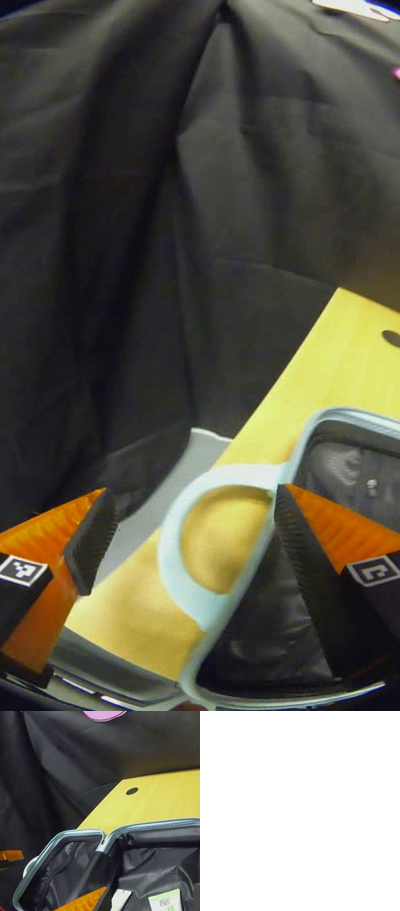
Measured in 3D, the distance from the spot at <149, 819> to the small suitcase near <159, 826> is 15.0 cm.
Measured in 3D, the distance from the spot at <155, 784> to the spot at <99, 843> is 36.4 cm.
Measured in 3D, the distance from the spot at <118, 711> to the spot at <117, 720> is 4.5 cm.
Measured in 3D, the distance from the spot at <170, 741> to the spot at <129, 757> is 18.9 cm.
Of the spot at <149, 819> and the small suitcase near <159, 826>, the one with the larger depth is the spot at <149, 819>.
